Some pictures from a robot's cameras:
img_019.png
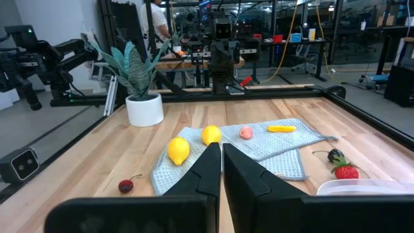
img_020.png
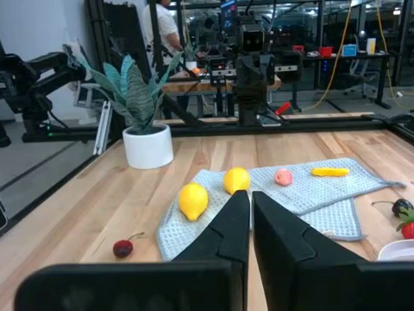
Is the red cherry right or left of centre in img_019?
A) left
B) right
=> A
